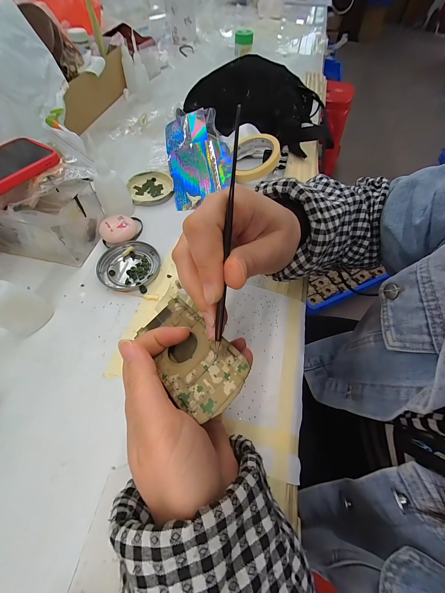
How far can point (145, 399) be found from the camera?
12.9cm

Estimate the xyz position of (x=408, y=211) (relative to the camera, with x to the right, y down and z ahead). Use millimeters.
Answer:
(200, -91, 255)

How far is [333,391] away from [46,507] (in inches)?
12.76

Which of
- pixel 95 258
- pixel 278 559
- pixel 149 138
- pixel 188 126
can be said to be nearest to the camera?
pixel 278 559

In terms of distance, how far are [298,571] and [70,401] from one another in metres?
0.225

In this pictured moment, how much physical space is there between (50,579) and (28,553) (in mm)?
26

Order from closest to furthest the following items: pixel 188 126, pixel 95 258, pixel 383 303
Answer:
pixel 383 303 → pixel 95 258 → pixel 188 126

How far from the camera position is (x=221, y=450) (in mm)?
158

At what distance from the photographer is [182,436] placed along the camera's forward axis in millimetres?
124

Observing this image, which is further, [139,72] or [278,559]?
[139,72]

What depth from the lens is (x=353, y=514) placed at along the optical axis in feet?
0.798

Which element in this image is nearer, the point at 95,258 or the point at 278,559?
the point at 278,559

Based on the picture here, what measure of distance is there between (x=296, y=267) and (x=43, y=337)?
28.4 centimetres

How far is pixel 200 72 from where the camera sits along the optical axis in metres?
0.862

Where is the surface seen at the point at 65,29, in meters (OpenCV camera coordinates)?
(-0.362, -0.617, 0.546)

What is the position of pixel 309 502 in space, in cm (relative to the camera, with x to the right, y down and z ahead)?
(10.9, 25.8, 29.6)

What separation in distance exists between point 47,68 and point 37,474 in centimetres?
53.8

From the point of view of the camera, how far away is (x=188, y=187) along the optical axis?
0.385 meters

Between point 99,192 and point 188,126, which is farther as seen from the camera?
point 188,126

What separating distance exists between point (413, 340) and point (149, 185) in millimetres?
426

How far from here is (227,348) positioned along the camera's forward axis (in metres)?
0.155

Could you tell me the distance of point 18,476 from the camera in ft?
0.670

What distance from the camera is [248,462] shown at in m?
0.137
